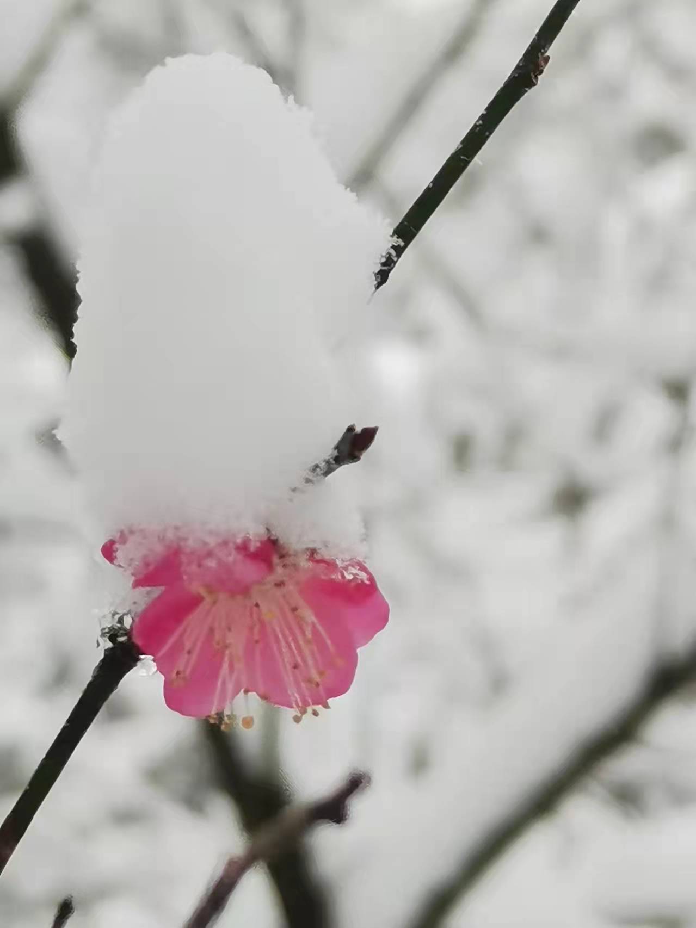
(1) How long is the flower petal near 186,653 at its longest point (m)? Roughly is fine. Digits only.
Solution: 0.01
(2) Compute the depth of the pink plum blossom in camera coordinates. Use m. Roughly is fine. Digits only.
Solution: 0.12
